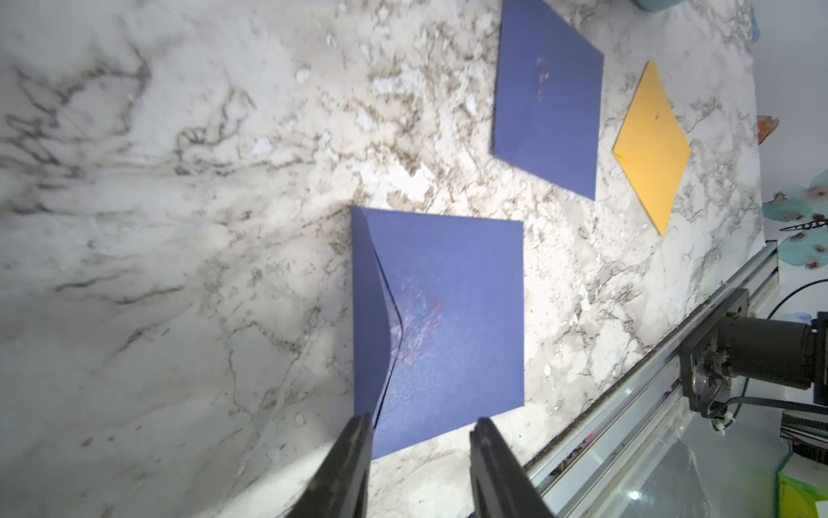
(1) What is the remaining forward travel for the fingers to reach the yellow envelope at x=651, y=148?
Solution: 0.225 metres.
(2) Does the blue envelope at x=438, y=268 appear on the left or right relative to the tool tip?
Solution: Right.
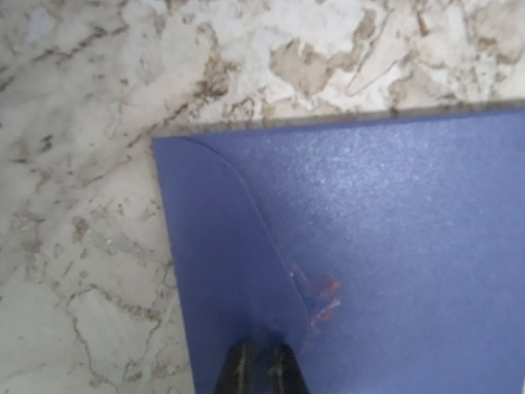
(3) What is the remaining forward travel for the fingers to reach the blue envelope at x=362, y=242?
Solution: 0.009 metres.
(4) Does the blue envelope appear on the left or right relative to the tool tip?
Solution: Right.
